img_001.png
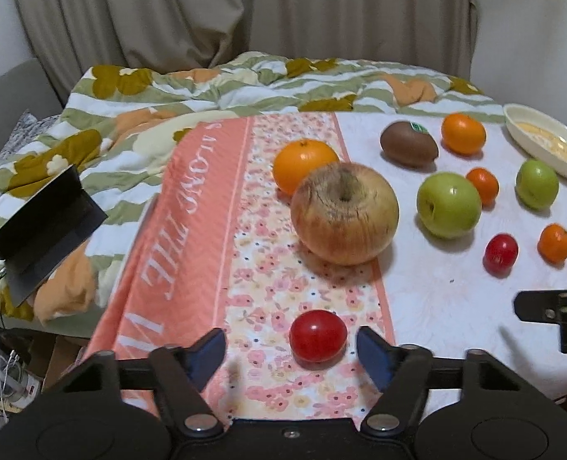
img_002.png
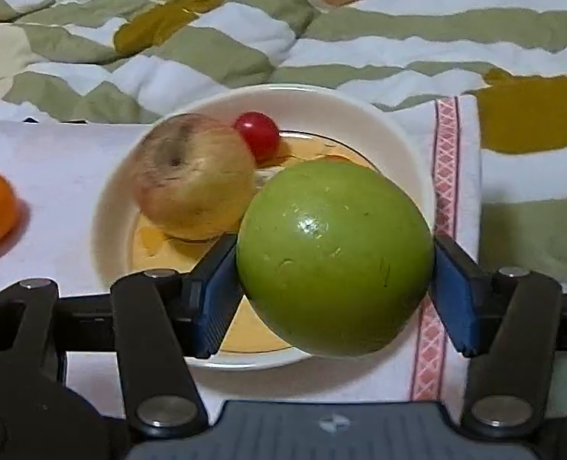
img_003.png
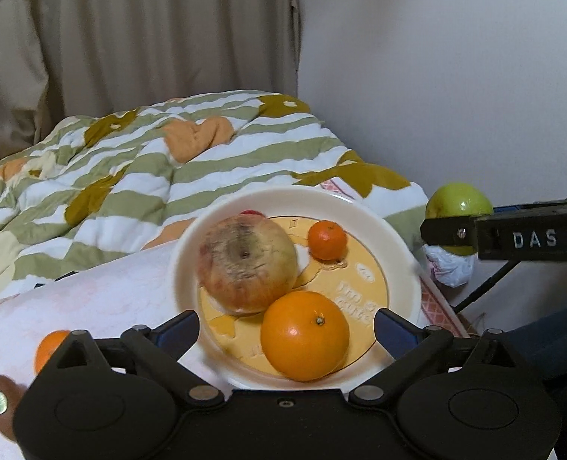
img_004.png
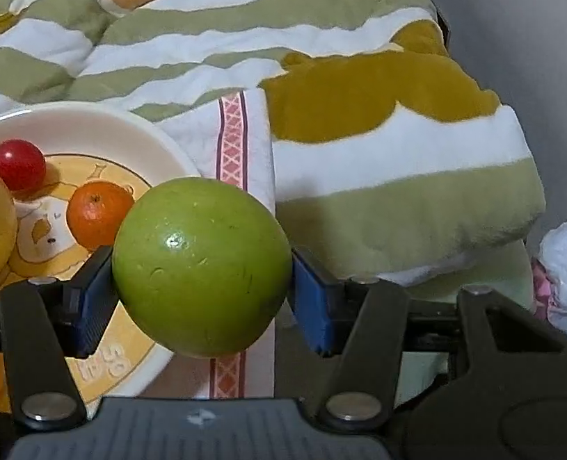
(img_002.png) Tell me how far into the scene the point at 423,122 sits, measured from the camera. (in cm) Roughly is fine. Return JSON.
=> {"result_cm": 40}
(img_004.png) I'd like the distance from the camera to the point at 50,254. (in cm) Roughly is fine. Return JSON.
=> {"result_cm": 26}
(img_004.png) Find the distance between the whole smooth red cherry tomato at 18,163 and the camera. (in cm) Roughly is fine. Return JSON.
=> {"result_cm": 26}
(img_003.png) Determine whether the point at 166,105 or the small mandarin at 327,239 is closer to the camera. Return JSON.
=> {"result": "small mandarin at 327,239"}
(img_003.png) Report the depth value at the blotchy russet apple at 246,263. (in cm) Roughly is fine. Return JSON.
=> {"result_cm": 18}
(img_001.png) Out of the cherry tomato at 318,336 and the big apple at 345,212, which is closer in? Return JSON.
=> {"result": "cherry tomato"}
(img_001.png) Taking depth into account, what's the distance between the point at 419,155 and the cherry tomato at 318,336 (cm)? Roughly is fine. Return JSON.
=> {"result_cm": 22}
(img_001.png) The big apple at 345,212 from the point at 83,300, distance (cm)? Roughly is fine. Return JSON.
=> {"result_cm": 57}
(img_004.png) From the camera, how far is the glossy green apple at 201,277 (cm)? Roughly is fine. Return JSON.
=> {"result_cm": 12}
